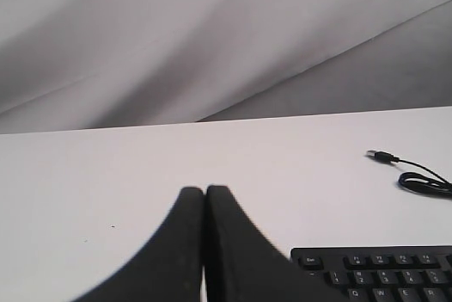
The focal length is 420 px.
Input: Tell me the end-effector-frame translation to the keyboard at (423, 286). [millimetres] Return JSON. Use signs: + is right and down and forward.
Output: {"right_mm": 150, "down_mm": 136, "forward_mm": 133}
